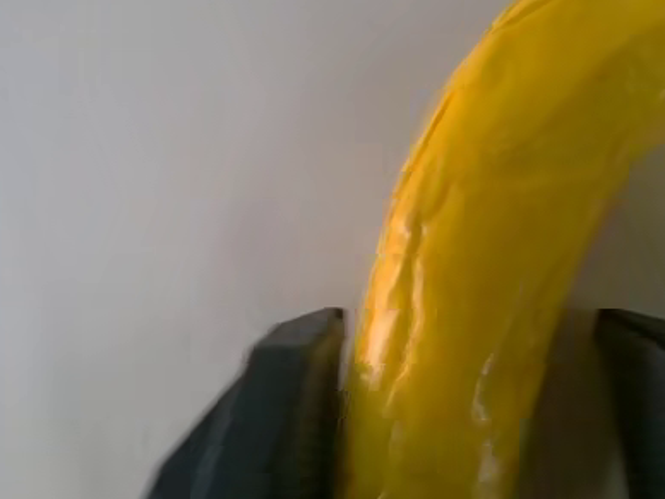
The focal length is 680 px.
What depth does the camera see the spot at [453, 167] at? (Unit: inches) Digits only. 3.0
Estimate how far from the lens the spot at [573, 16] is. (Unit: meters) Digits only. 0.082
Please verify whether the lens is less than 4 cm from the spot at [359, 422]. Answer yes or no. no
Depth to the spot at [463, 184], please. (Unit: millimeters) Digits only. 76
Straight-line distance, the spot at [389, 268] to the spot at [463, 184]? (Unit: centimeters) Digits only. 1.3
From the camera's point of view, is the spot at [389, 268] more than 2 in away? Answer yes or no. yes
